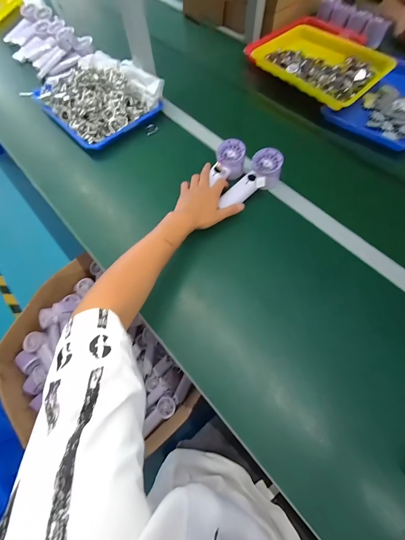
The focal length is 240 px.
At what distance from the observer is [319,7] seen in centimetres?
79.8

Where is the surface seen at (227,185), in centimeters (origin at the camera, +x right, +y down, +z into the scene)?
(5.5, -18.8, 51.9)

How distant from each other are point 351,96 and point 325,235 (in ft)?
1.38

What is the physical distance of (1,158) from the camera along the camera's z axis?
183.7cm

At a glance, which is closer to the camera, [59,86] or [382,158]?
[382,158]

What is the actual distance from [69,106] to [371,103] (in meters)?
0.81

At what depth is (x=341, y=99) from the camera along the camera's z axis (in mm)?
625

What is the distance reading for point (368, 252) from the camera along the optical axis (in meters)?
0.51

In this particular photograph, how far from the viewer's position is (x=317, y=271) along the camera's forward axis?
57.0 centimetres

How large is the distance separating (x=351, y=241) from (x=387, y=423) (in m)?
0.40

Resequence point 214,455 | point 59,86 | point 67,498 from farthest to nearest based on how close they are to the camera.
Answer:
point 59,86, point 214,455, point 67,498

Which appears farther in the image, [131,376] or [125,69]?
[125,69]

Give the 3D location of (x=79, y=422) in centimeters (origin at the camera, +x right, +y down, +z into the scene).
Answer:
(-9.6, 11.9, 18.9)

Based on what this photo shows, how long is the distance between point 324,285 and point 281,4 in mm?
907

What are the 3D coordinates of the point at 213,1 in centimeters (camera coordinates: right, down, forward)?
(3.8, -92.4, 80.2)

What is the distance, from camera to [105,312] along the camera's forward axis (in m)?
0.29

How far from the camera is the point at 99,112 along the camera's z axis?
0.61 meters

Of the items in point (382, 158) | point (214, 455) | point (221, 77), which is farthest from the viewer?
point (221, 77)

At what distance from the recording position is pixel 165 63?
2.700ft

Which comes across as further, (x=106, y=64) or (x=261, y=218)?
(x=106, y=64)

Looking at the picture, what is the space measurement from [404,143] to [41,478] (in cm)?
84.5

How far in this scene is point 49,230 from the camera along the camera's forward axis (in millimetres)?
2231

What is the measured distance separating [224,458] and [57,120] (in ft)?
2.87
